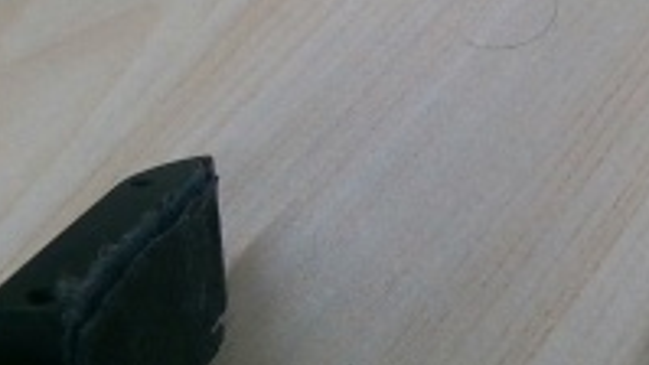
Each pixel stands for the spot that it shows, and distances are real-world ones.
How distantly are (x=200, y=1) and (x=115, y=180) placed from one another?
1.46 inches

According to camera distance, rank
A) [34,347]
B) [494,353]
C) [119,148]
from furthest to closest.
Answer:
1. [119,148]
2. [494,353]
3. [34,347]

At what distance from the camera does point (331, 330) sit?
10.4 cm

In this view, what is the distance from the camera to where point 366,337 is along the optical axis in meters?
0.102

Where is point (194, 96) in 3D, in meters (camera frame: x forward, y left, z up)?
(0.124, 0.021, 0.015)

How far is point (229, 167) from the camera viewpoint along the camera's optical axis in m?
0.117

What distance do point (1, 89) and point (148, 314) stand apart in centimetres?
7.3

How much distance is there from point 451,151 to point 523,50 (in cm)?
2.4

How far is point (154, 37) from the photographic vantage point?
0.429 feet

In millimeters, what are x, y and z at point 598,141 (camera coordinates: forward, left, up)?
(110, -45, 7)

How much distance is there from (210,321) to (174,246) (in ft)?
0.055

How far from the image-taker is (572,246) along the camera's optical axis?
0.339ft

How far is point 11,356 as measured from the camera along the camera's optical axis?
0.212 ft

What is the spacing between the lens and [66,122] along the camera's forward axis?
12.5cm

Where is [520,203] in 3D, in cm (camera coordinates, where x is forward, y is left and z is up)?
(10.7, -3.1, -0.3)

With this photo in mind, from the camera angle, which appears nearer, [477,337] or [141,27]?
[477,337]

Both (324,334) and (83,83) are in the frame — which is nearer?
(324,334)

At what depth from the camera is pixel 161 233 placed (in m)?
0.077

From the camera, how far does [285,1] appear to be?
13.1 cm

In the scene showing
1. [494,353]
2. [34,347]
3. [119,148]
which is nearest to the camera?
[34,347]

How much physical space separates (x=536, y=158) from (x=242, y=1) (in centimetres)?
6.1

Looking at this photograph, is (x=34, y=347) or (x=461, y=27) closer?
(x=34, y=347)

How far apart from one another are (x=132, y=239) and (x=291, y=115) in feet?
0.168
